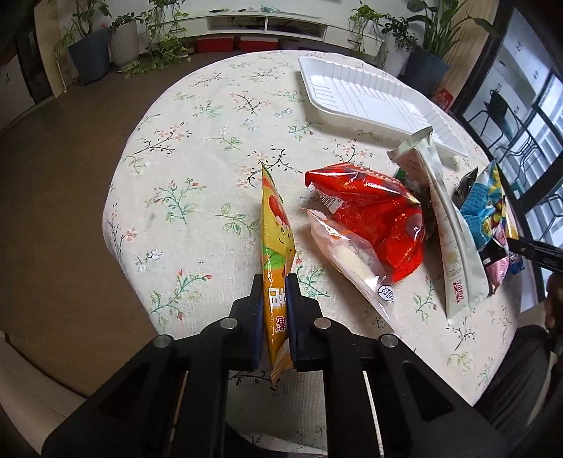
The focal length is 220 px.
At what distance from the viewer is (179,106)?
228mm

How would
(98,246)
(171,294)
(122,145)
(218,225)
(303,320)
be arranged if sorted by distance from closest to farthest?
(303,320) < (171,294) < (218,225) < (98,246) < (122,145)

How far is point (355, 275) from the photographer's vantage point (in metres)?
0.125

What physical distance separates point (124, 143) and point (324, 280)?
1.157 metres

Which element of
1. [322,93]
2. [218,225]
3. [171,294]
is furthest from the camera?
[322,93]

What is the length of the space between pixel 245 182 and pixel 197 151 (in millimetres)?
62

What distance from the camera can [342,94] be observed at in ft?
0.946

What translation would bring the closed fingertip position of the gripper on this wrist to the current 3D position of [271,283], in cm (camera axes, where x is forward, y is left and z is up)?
(-3.3, 0.1, 0.9)

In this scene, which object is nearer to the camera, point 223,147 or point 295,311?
point 295,311

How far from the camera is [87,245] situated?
639mm

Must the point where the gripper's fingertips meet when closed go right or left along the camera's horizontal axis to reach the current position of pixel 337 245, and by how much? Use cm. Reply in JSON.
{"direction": "right", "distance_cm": 4.1}

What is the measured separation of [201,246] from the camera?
0.487 feet

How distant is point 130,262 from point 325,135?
0.750 feet

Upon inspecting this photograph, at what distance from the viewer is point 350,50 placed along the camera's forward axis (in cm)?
137.3

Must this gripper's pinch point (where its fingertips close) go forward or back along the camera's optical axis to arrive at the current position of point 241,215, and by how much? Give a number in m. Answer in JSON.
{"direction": "forward", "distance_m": 0.034}

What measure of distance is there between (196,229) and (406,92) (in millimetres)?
454

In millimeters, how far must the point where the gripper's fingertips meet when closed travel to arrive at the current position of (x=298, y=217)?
61

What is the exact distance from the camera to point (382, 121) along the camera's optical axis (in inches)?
10.48

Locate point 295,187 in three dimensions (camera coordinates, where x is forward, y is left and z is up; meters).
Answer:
(0.184, -0.018, 0.033)

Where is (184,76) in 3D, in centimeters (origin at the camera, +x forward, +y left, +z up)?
(118.5, 64.4, 106.7)

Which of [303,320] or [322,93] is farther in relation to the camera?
[322,93]

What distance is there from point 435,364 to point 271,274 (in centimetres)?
16.6

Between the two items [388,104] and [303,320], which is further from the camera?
[388,104]

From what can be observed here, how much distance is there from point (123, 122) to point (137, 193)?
1.213 meters

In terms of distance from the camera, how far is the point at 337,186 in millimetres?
140

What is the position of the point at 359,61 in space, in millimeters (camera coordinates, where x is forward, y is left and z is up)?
(402, -214, 415)

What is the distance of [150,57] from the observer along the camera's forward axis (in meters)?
1.300
